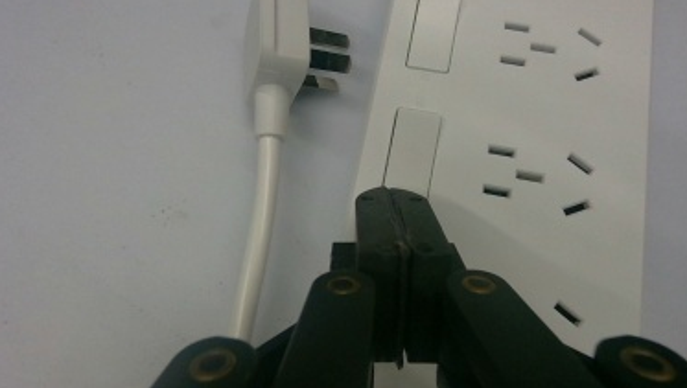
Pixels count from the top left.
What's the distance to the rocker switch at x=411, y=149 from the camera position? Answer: about 12.0 cm
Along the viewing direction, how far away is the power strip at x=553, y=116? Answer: about 12.0 cm
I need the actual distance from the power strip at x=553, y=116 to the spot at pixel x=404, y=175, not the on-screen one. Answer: about 4.9 cm
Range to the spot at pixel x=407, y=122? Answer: about 12.3 cm
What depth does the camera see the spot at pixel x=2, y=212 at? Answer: about 15.1 cm
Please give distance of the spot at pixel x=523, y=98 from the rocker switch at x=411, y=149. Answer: about 3.9 cm
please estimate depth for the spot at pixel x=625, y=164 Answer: about 11.5 cm
